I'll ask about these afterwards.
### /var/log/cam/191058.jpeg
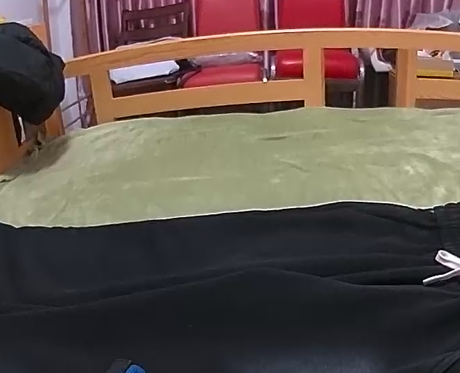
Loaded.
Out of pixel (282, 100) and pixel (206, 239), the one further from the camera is pixel (282, 100).
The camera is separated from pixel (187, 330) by 0.458 m.
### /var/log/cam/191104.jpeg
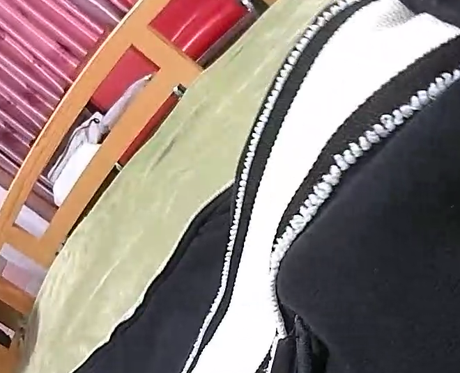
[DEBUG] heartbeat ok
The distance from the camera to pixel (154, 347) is 0.327 m.
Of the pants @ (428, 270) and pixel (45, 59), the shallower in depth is the pants @ (428, 270).
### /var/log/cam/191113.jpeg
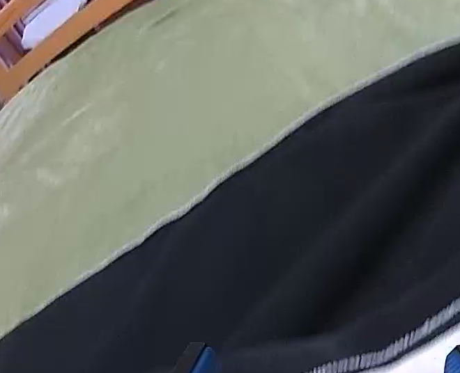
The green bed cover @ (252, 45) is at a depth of 0.523 m.
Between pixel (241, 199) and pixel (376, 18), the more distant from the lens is pixel (376, 18).
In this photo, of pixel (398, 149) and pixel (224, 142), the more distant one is pixel (224, 142).
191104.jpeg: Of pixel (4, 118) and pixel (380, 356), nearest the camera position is pixel (380, 356).
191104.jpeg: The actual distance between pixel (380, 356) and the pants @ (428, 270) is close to 0.018 m.
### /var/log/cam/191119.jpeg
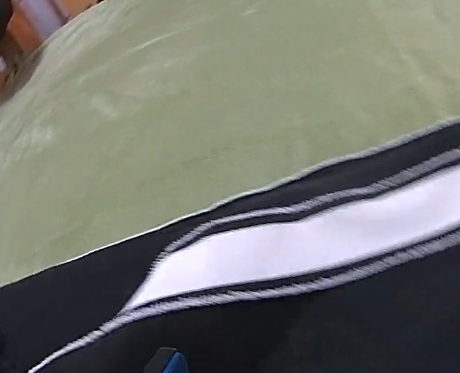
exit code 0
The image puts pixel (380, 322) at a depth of 0.163 m.
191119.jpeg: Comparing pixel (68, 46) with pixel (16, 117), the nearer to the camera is pixel (16, 117).
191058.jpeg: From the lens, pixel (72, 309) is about 0.504 m away.
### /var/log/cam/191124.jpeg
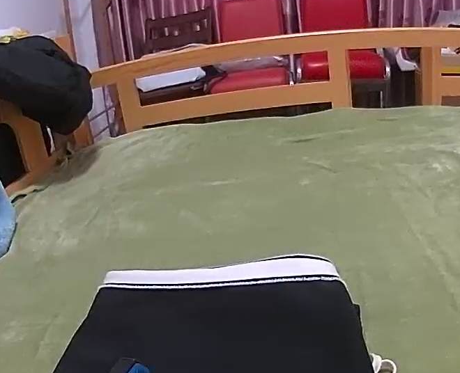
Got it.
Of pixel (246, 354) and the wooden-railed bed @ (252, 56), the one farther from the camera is the wooden-railed bed @ (252, 56).
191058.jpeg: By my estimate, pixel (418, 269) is 0.495 m from the camera.
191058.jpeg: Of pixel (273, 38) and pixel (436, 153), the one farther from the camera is pixel (273, 38).
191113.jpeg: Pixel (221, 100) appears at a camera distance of 0.458 m.
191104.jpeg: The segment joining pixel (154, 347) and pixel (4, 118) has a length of 2.460 m.
